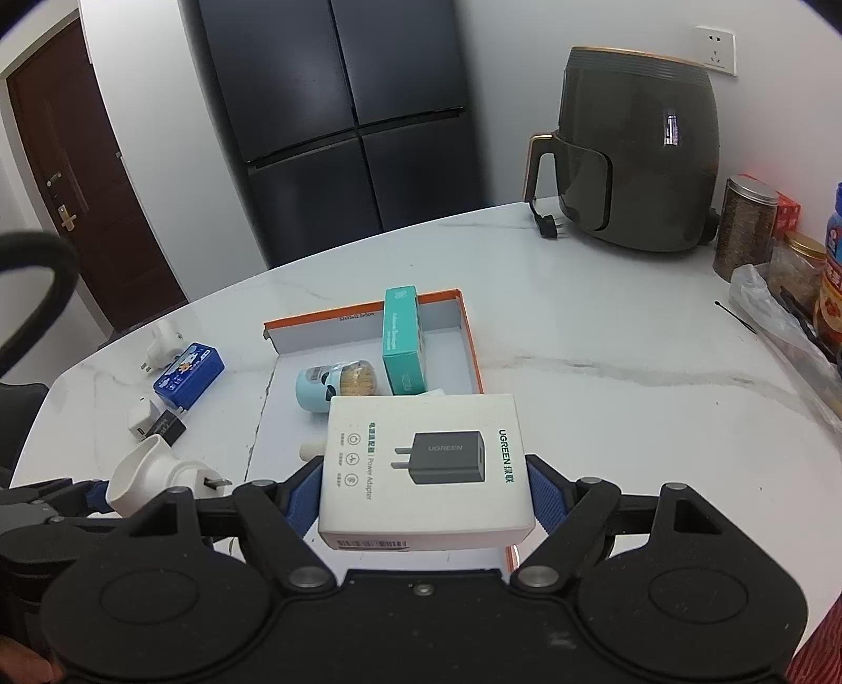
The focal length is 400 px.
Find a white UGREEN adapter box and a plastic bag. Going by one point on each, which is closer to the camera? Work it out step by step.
White UGREEN adapter box: at (421, 469), depth ≈ 12.4 cm
Plastic bag: at (752, 294), depth ≈ 34.1 cm
Comparison: 12.4 < 34.1
Closer: white UGREEN adapter box
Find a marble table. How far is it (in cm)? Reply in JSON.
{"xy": [605, 342], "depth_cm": 39.2}
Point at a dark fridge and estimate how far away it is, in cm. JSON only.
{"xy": [342, 106], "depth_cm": 108.1}
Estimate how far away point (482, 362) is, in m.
0.404
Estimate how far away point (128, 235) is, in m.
1.756
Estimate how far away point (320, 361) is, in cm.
43.9
